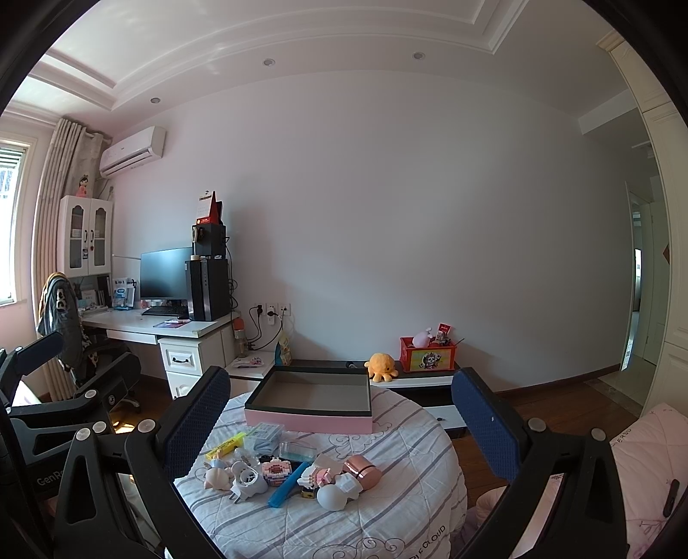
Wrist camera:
Query: Which has the larger distance to the camera, the spot at (519, 240) or the spot at (305, 504)?
1. the spot at (305, 504)
2. the spot at (519, 240)
Result: 2
Query: Which has the larger distance to the camera, the spot at (503, 228) or the spot at (442, 385)?
1. the spot at (503, 228)
2. the spot at (442, 385)
Result: 1
Query: how far is it the spot at (442, 385) to the spot at (503, 228)
1. 0.63 meters
2. 2.20 meters
3. 1.18 meters
Result: 3
